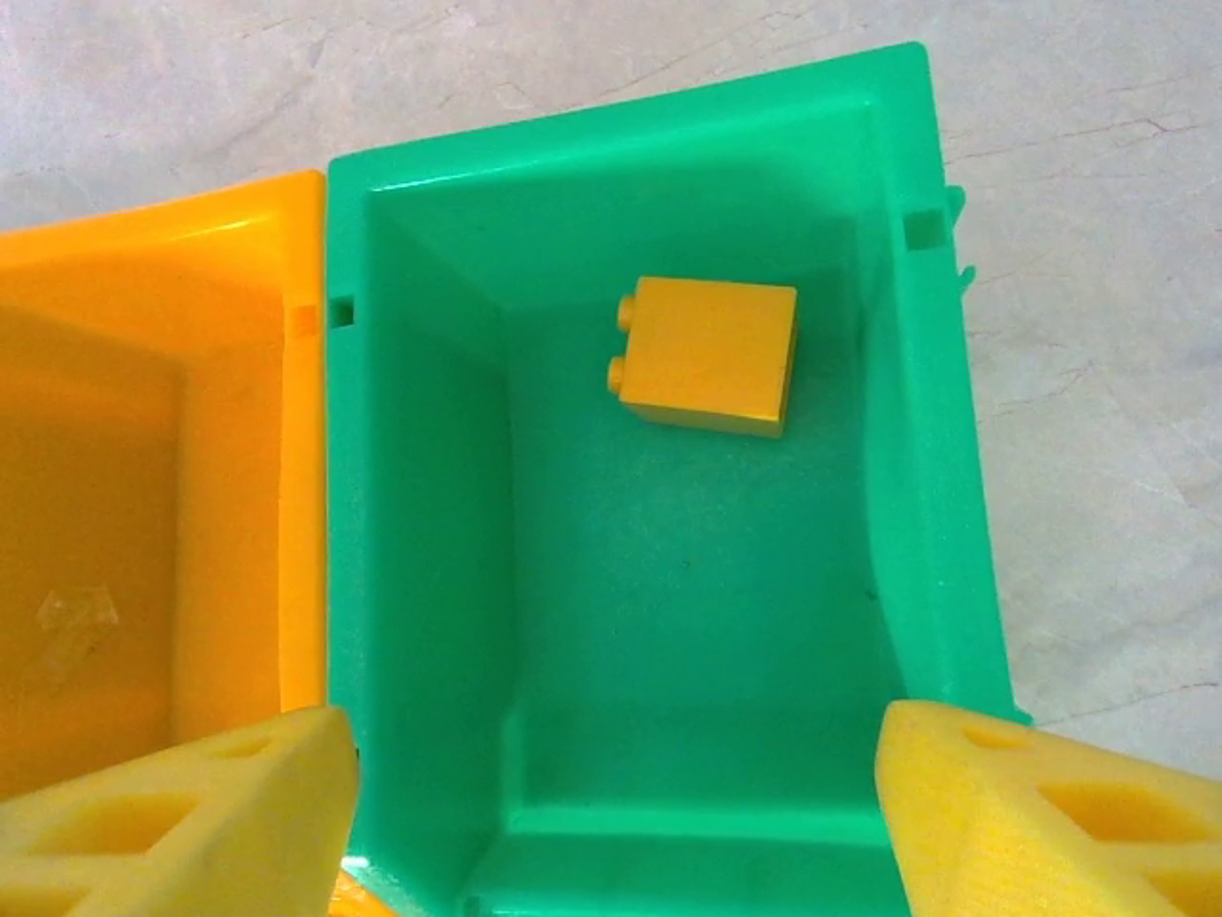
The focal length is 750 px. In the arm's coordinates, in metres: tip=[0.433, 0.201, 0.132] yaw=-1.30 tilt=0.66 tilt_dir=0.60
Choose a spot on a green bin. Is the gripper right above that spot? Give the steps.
Green bin: at (421, 574)
Going straight down, the gripper lands at: (718, 656)
Offset right in the image ≈ -0.058 m
Offset up in the image ≈ 0.022 m
Image right, in the arm's axes = (cos(yaw), sin(yaw)) = (cos(-1.30), sin(-1.30)) = (0.267, -0.964)
Image up, in the arm's axes = (-sin(yaw), cos(yaw)) = (0.964, 0.267)
Move = offset right × image right + offset up × image up = -0.058 × (0.267, -0.964) + 0.022 × (0.964, 0.267) = (0.006, 0.062) m
New position = tip + move = (0.433, 0.201) + (0.006, 0.062) = (0.439, 0.263) m
Length of the move = √(0.006² + 0.062²) = 0.062 m
Lined up (within 0.02 m)? 0.062 ≥ 0.02, so no
